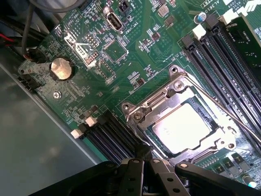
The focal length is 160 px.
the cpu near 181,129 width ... 4 centimetres
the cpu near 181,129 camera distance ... 15 centimetres
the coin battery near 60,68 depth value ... 15 centimetres
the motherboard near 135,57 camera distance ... 14 centimetres
